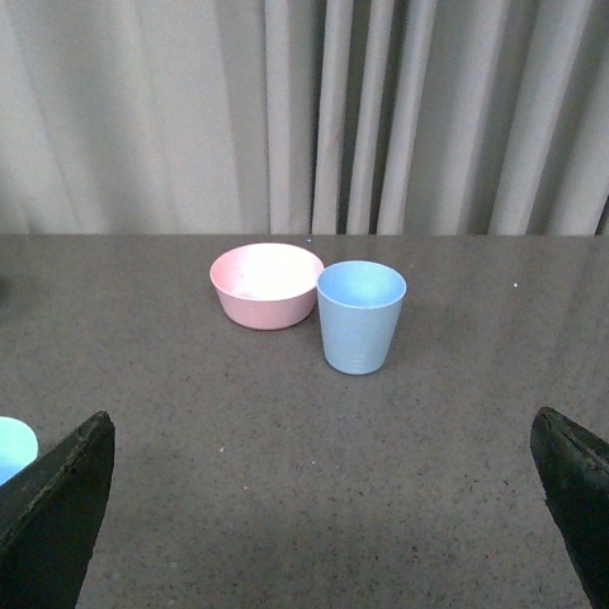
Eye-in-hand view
For the blue cup near 362,292, the width is 65 millimeters.
The actual length of the blue cup near 362,292 is close to 104 millimeters.
The depth of the blue cup near 362,292 is 477 millimeters.
